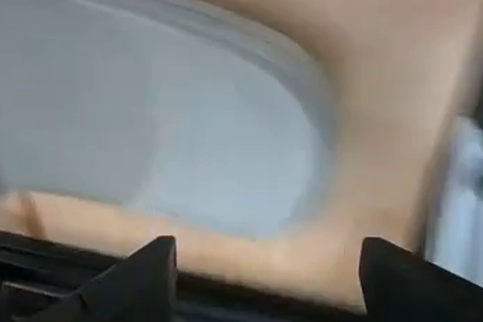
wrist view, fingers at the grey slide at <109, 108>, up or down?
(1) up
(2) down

1

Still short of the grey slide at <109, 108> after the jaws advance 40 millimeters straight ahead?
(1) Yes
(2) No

1

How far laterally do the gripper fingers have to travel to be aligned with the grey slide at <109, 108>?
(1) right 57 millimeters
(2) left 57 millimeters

2

